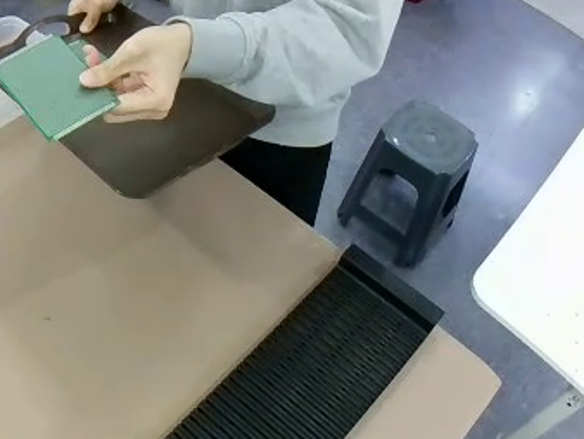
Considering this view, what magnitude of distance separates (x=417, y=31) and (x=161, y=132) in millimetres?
2294

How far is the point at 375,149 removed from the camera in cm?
190.9

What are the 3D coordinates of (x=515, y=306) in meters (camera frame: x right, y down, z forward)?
(0.380, 0.137, 0.992)

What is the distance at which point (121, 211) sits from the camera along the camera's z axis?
99.4 cm

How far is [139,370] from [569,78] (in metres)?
2.76

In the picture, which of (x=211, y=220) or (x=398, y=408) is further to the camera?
(x=211, y=220)

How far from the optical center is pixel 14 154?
1.04 m

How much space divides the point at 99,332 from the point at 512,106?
2.31 m

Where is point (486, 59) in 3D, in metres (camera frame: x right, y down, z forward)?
(0.942, -0.782, 2.836)

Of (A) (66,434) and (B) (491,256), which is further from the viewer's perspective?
(B) (491,256)

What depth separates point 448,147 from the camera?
1.86m

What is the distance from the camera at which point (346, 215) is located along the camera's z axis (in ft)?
6.96

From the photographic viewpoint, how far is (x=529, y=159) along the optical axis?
2462mm

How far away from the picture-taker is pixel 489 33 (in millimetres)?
2978

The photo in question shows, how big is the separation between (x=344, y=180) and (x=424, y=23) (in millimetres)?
1172

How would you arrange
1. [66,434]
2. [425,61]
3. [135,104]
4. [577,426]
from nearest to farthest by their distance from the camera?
[135,104], [66,434], [577,426], [425,61]

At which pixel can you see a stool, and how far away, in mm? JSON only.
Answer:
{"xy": [410, 168], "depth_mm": 1840}

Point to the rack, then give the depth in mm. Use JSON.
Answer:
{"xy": [285, 401], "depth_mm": 818}

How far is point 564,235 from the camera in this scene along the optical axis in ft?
3.60
